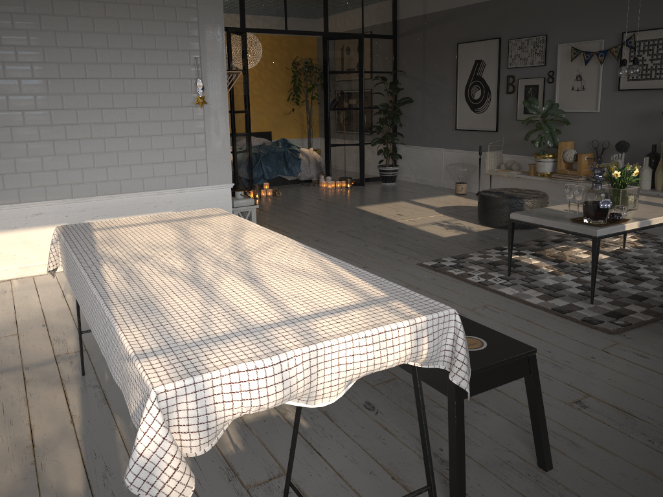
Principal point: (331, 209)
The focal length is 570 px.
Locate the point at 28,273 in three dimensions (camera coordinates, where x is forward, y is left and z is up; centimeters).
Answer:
(462, 244, -52)

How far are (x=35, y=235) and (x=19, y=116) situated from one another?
3.11ft

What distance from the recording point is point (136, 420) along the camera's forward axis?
1.32 m

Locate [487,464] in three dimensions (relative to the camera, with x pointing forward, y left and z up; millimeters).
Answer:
(2129, -579, -950)

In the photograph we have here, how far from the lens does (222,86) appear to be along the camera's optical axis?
17.0ft

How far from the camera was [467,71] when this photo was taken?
812 centimetres

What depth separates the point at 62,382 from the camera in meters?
2.84

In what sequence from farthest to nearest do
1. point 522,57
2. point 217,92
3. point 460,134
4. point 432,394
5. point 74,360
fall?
1. point 460,134
2. point 522,57
3. point 217,92
4. point 74,360
5. point 432,394

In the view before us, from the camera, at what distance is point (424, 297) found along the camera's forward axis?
1.63m

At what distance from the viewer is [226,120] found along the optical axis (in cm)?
526

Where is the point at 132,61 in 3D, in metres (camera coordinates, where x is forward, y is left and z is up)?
(4.77, 1.66, 1.23)

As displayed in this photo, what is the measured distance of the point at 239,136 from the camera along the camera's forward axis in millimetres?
7990

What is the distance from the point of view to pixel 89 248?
2283mm

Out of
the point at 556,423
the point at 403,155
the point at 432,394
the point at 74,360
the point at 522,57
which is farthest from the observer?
the point at 403,155

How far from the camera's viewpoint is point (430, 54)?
28.8 ft

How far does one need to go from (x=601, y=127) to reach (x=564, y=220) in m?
3.10

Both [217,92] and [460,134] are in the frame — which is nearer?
[217,92]

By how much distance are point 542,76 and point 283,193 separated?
12.7 ft

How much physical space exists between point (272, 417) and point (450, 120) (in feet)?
22.2

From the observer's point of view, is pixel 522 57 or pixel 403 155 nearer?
pixel 522 57

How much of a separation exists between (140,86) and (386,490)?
391 centimetres

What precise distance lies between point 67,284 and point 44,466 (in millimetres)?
2432

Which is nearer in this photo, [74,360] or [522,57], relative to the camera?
[74,360]
